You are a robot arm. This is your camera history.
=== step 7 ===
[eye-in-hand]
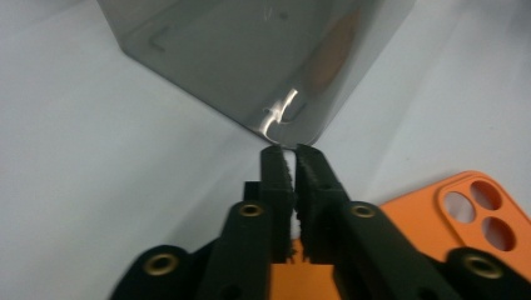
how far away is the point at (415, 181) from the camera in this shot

About 16.0 cm

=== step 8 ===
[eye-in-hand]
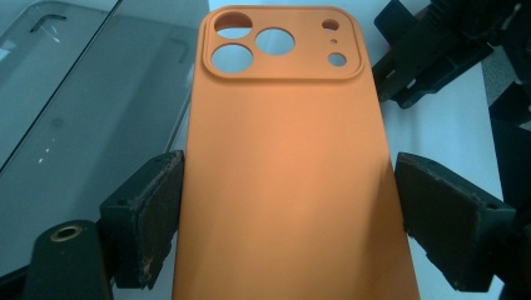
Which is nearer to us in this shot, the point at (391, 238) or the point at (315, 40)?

The point at (391, 238)

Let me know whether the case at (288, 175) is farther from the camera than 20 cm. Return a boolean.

False

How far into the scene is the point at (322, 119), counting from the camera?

About 9.5 cm

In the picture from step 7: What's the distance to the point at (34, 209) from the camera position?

About 13.7 cm

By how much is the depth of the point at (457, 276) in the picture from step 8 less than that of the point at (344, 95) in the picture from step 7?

12.2 cm

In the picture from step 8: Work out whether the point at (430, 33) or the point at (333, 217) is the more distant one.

The point at (430, 33)

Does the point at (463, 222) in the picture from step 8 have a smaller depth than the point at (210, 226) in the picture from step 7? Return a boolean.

True

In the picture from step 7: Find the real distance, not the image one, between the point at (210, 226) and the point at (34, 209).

About 9.0 cm

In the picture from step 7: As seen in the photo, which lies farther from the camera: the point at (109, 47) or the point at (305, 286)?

The point at (109, 47)

